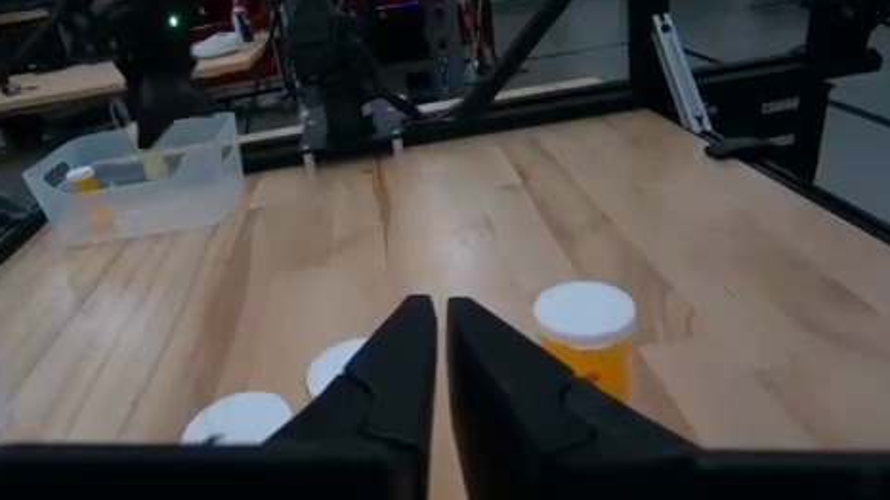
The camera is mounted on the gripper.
Q: How far is the white cap @ 585,312 laterally from where the fingertips are?
1) 3.1 in left
2) 3.1 in right
A: 2) 3.1 in right
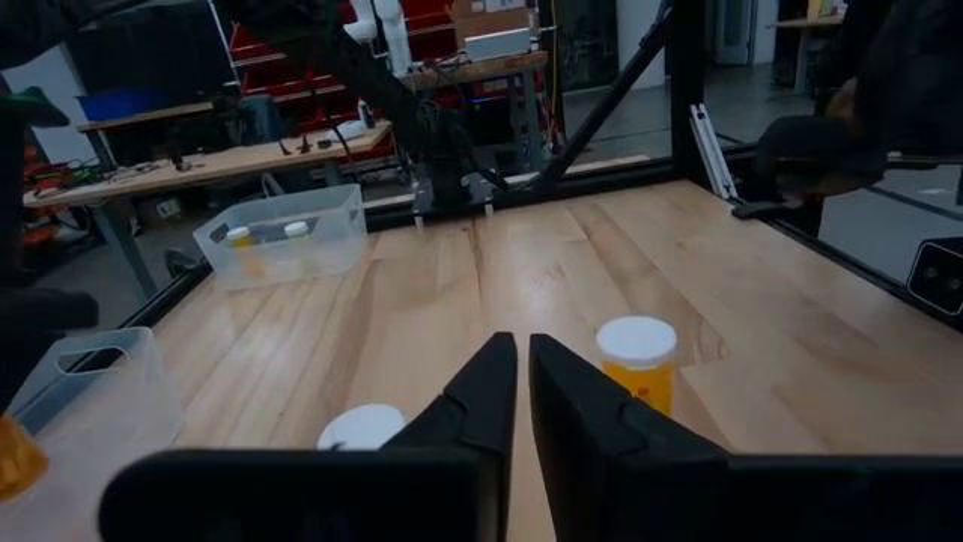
Q: How far is the white cap @ 637,339 laterally from where the fingertips are?
1) 3.1 in left
2) 3.1 in right
A: 2) 3.1 in right
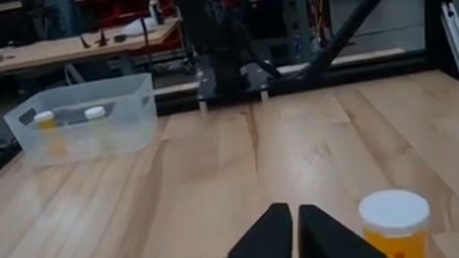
Q: How far is the white cap @ 394,211 laterally from where the fingertips are?
1) 3.1 in right
2) 3.1 in left
A: 1) 3.1 in right
